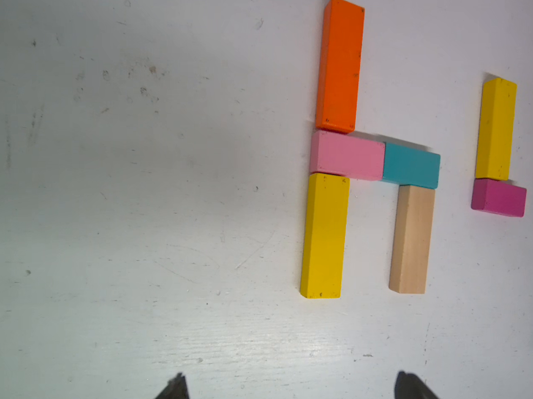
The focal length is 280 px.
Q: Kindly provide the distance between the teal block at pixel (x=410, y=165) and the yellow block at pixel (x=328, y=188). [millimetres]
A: 78 millimetres
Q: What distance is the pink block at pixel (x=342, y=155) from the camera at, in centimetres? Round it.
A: 21 centimetres
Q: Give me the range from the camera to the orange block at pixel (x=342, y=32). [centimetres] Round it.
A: 21 centimetres
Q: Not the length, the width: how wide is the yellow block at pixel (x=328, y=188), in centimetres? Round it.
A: 3 centimetres
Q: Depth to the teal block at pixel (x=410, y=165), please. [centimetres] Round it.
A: 24 centimetres
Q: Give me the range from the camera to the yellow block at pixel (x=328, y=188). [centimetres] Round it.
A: 21 centimetres
